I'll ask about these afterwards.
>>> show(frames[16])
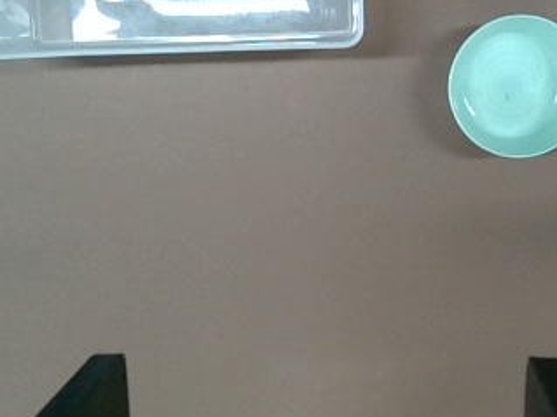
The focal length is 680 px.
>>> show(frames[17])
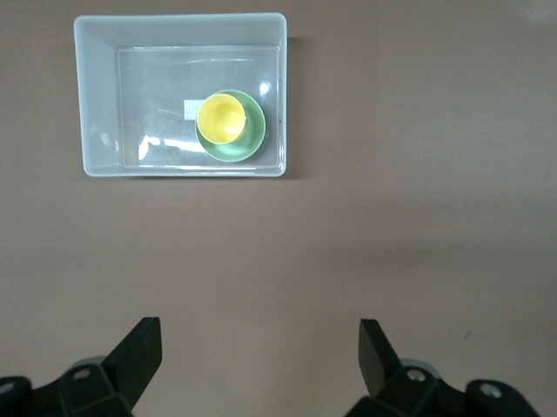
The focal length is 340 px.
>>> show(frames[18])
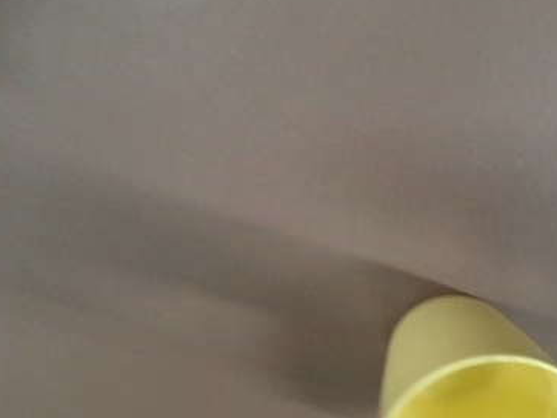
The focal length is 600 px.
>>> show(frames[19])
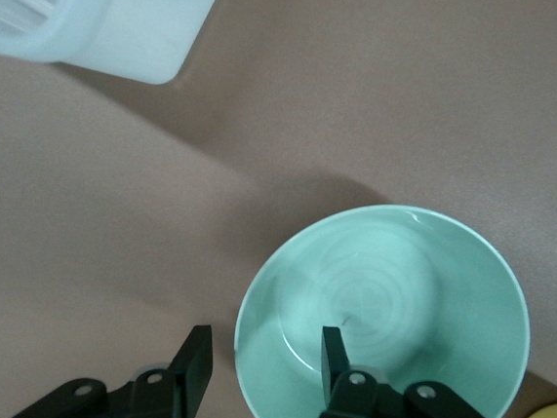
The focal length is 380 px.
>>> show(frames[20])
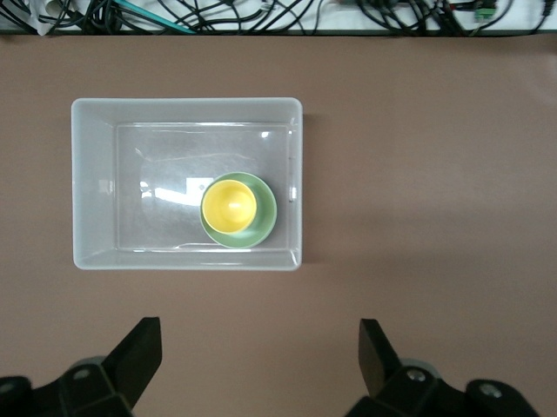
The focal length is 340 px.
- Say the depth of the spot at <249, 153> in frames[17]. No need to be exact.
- 57 cm
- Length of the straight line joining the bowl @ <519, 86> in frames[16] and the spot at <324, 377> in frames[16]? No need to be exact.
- 33 cm
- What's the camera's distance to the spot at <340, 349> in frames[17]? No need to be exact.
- 66 cm
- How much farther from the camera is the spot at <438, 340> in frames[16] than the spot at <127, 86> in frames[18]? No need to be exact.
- 39 cm
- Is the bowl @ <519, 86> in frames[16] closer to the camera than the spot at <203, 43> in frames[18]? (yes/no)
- no
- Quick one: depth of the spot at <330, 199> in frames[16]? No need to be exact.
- 63 cm
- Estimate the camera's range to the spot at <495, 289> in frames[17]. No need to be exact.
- 64 cm
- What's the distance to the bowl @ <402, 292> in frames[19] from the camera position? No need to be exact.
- 19 cm
